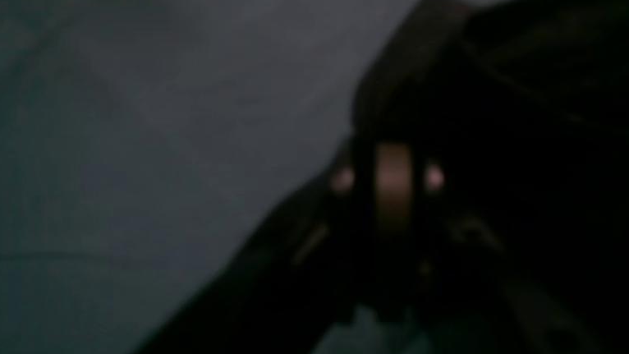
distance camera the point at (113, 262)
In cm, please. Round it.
21
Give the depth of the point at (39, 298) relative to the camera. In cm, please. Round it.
22
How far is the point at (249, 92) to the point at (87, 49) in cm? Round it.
8
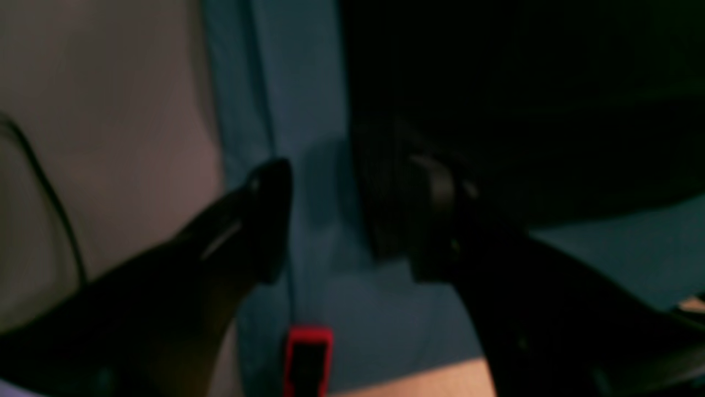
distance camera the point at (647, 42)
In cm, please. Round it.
21
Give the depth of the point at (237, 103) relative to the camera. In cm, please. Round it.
18
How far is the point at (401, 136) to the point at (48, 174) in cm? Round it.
21
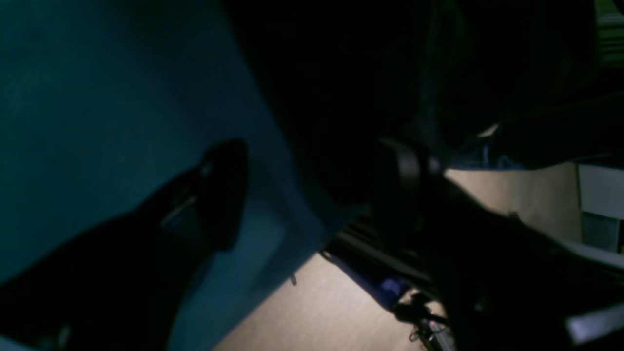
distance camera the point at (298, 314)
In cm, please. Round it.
109
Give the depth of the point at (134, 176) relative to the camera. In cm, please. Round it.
10
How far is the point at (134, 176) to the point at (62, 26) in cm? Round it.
5
